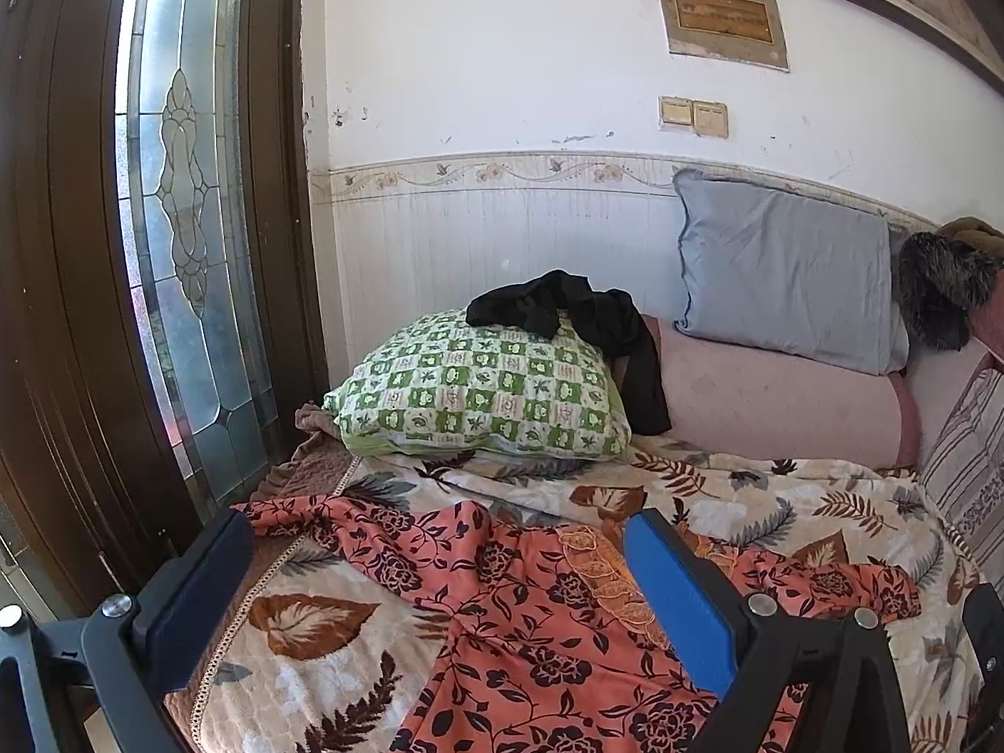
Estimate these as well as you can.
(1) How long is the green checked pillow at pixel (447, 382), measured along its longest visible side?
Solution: 51.1 centimetres
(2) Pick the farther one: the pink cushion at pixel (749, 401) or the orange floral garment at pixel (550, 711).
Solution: the pink cushion
